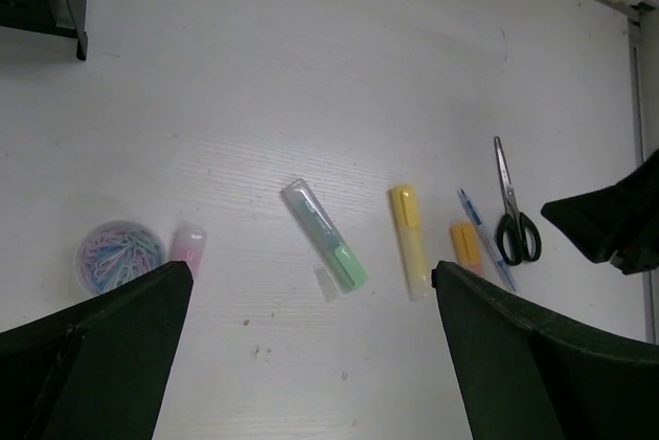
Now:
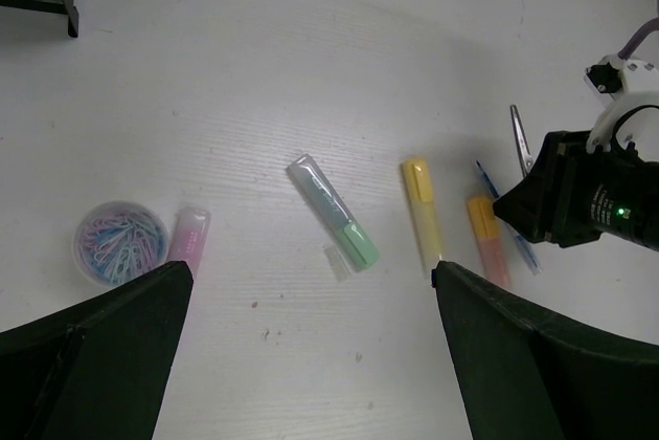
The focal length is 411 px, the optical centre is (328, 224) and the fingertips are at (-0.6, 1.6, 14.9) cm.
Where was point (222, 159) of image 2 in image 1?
[219, 181]
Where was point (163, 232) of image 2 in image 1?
[162, 250]
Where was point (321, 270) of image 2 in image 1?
[311, 290]
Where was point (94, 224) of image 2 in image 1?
[96, 242]
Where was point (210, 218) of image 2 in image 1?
[206, 237]
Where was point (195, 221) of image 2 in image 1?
[191, 240]
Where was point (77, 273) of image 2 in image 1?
[77, 288]
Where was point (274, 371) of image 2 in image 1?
[263, 388]
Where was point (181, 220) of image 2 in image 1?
[178, 239]
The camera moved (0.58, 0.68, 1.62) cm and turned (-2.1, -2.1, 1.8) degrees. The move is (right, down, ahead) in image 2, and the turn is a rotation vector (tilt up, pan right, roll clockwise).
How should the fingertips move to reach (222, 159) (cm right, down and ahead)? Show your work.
Same point in image 1: (219, 181)
Lens distortion: small
Corrected for the turn = (219, 181) rotated by (2.1, 2.1, -1.8) degrees = (233, 169)
Shift in x = 233 − 222 = 11 px
Pixels from centre = 233 − 328 = -95 px
Depth = (focal length × move right − pixels from centre × move ahead) / shift = (411 × 0.58 − (-95) × 1.62) / 11 = (238.38 − (-153.9)) / 11 = 392.28 / 11 = 35.7 cm
Right of the camera = (x − centre x) × depth / focal length = (222 − 328) × 35.7 / 411 = -9.2 cm
Down from the camera = (y − centre y) × depth / focal length = (159 − 224) × 35.7 / 411 = -5.6 cm
From the fingertips = (right, down, depth) − fingertips = (-9.2, -5.6, 35.7) − (-0.6, 1.6, 14.9) = (-8.6, -7.2, 20.8) cm
Between the fingers? no
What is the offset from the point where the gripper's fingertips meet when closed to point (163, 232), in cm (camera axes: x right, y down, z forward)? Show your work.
Same point in image 1: (162, 250)
Lens distortion: small
Corrected for the turn = (162, 250) rotated by (2.1, 2.1, -1.8) degrees = (180, 240)
Shift in x = 180 − 163 = 17 px
Pixels from centre = 180 − 328 = -148 px
Depth = (focal length × move right − pixels from centre × move ahead) / shift = (411 × 0.58 − (-148) × 1.62) / 17 = (238.38 − (-239.76)) / 17 = 478.14 / 17 = 28.1 cm
Right of the camera = (x − centre x) × depth / focal length = (163 − 328) × 28.1 / 411 = -11.3 cm
Down from the camera = (y − centre y) × depth / focal length = (232 − 224) × 28.1 / 411 = 0.5 cm
From the fingertips = (right, down, depth) − fingertips = (-11.3, 0.5, 28.1) − (-0.6, 1.6, 14.9) = (-10.7, -1.1, 13.2) cm
Between the fingers? no
